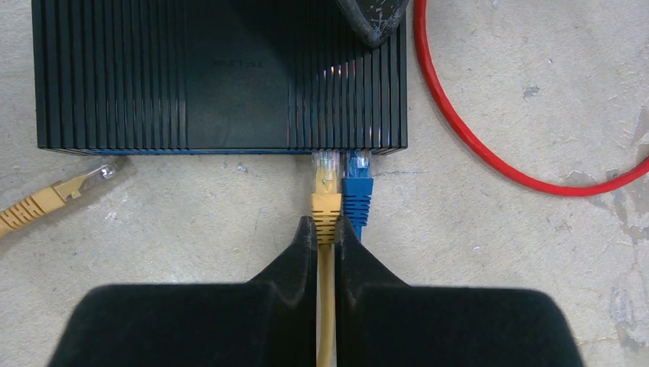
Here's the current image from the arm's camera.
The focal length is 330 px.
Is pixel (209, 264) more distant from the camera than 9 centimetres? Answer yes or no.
yes
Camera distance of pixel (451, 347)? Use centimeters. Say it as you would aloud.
three centimetres
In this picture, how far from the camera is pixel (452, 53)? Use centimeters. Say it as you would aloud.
seventeen centimetres
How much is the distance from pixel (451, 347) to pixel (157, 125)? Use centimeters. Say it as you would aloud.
thirteen centimetres
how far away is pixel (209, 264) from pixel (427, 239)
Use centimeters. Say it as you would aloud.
eleven centimetres
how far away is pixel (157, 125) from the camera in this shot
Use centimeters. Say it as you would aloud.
thirteen centimetres
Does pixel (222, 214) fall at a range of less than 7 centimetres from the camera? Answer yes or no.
no
